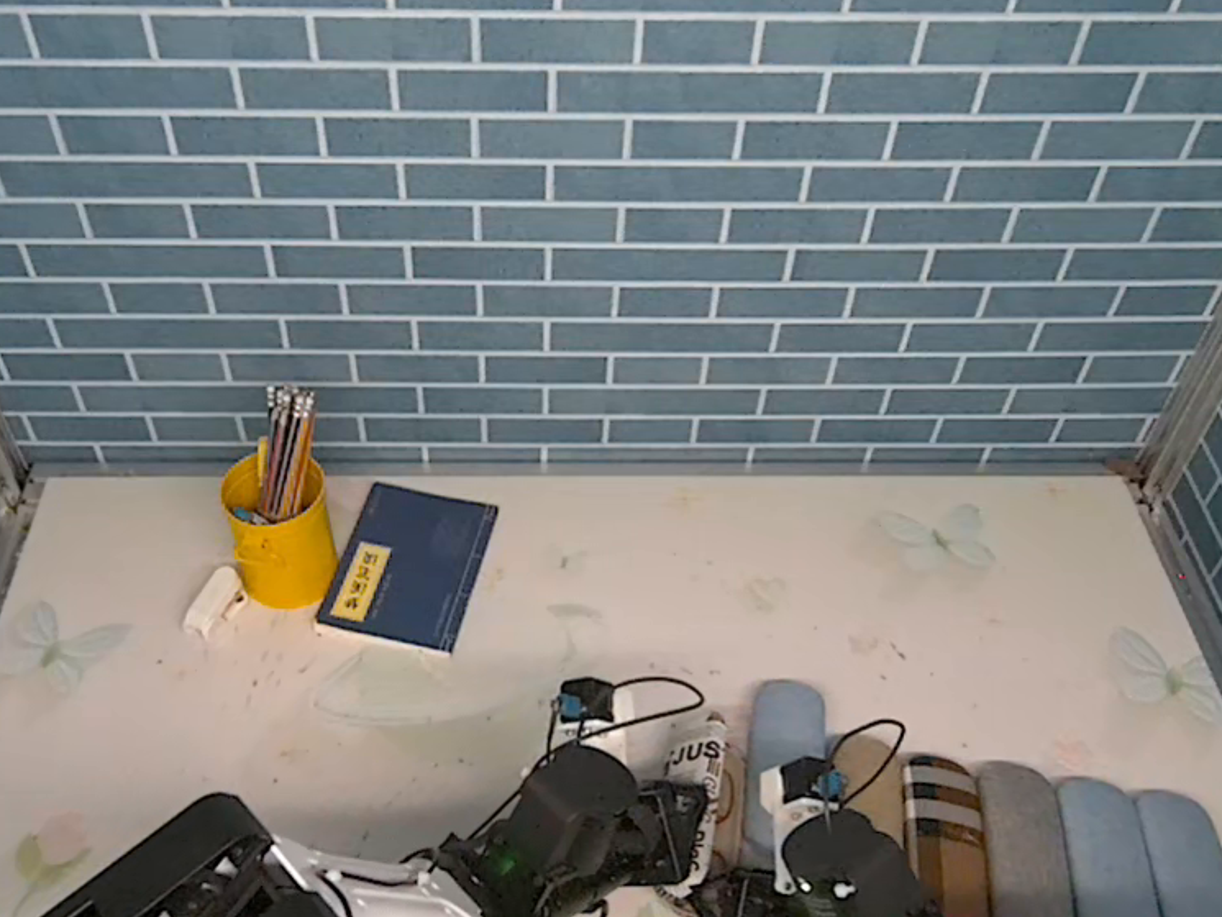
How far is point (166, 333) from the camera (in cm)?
113.4
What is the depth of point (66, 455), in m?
1.26
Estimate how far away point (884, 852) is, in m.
0.69
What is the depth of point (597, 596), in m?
1.14
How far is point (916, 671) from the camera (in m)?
1.08
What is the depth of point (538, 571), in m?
1.15
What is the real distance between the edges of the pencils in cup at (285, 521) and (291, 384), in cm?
12.3
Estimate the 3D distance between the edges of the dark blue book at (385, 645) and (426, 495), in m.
0.17
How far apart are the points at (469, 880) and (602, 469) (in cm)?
62.6
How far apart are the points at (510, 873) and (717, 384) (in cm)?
61.2
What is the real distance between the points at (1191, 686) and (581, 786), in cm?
66.1
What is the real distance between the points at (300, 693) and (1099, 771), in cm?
69.3
